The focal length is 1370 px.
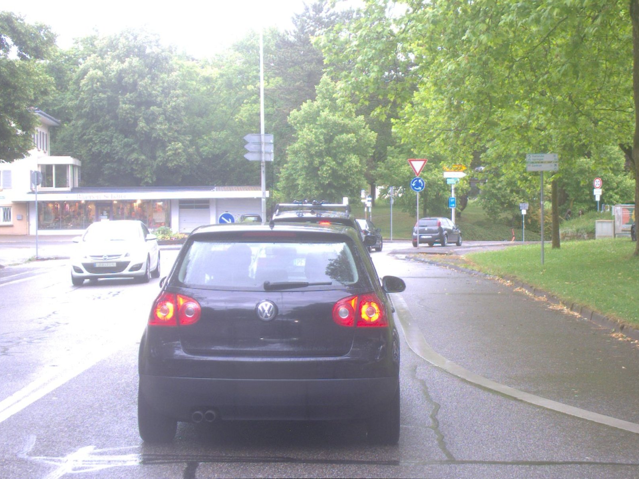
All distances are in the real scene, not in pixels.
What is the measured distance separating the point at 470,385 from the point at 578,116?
92.4ft

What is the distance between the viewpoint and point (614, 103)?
4061 centimetres

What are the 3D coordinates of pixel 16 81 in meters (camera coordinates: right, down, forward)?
(-9.58, -4.96, 43.25)

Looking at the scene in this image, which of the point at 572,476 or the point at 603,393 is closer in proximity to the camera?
the point at 572,476

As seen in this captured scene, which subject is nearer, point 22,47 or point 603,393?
point 603,393

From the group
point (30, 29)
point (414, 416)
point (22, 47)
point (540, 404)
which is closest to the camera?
point (414, 416)

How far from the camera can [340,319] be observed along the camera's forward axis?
818 cm

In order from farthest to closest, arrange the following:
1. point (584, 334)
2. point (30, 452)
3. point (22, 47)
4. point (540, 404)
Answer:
1. point (22, 47)
2. point (584, 334)
3. point (540, 404)
4. point (30, 452)

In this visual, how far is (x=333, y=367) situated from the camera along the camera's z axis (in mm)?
8369

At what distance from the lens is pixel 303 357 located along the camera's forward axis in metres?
8.42

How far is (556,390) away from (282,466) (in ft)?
15.4

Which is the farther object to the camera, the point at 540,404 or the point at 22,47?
the point at 22,47

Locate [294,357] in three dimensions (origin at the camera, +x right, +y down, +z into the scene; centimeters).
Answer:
(-16, 72, 842)

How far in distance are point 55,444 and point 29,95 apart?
3547 centimetres

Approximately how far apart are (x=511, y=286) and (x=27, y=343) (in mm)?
16302

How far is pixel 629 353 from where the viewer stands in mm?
16192

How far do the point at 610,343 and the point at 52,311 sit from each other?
9673 millimetres

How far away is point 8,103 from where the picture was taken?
43151 mm

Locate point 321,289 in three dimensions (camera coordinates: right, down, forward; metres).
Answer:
(0.02, 0.36, 9.88)

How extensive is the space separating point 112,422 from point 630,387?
5126 mm

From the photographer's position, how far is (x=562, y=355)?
51.6 ft

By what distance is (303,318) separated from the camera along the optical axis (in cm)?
839

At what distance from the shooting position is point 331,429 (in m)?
8.42
